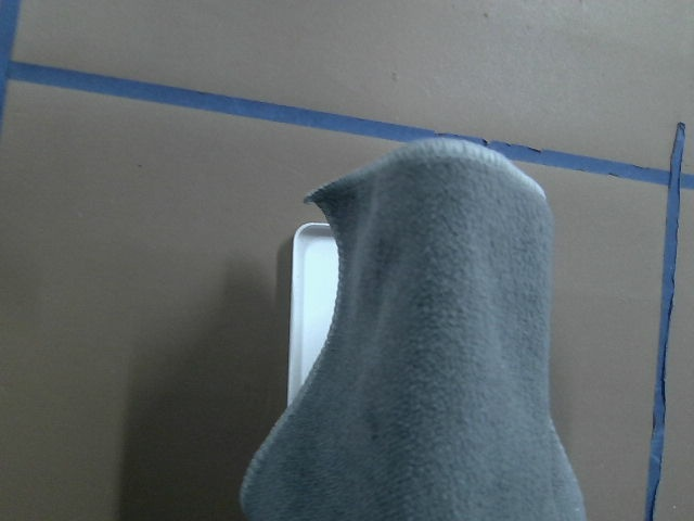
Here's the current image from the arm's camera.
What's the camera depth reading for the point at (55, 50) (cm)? 26.5
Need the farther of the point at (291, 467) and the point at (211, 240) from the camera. point at (211, 240)
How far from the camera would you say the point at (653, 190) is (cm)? 32.9
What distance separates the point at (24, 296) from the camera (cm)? 25.7
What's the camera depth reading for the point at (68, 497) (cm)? 25.7
